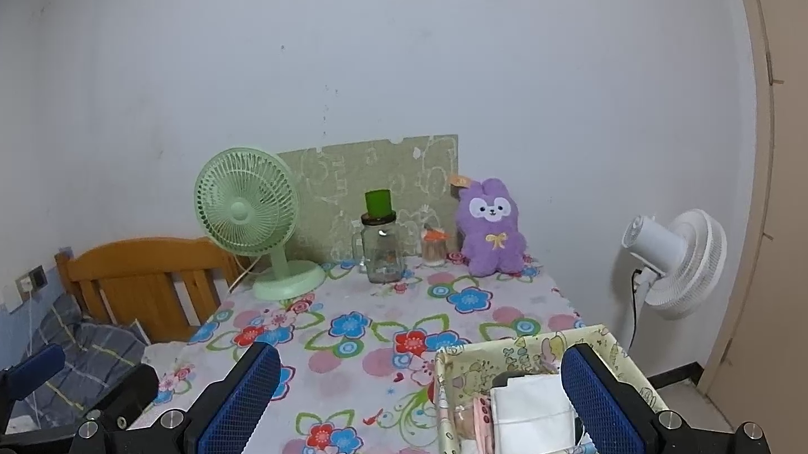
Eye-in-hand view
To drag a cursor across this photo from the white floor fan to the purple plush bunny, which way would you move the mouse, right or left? Left
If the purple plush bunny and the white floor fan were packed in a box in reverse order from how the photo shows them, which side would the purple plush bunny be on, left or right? Right
